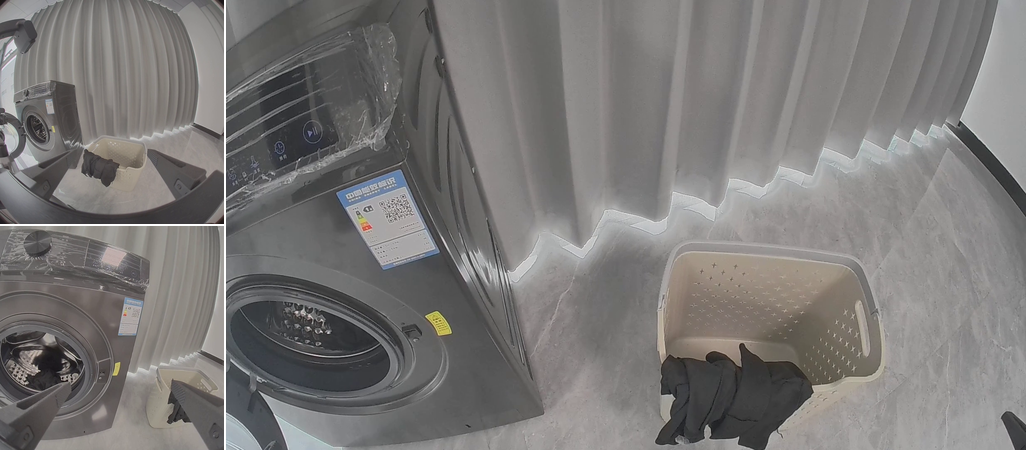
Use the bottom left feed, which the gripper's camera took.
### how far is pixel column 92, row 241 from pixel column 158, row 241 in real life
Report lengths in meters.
0.858

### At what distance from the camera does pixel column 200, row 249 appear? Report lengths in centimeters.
85.4

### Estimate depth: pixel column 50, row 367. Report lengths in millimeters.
599

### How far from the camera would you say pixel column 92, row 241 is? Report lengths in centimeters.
19.3

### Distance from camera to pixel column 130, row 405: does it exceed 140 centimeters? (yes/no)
no

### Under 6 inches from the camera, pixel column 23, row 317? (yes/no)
no

